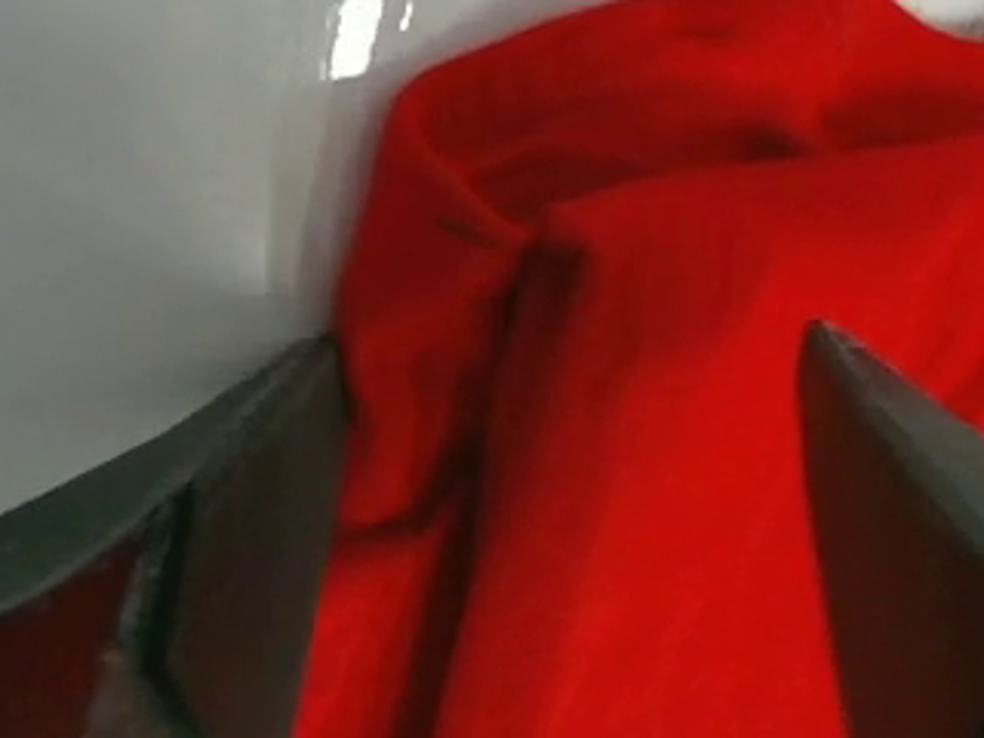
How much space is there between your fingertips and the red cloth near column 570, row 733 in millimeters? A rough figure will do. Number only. 61
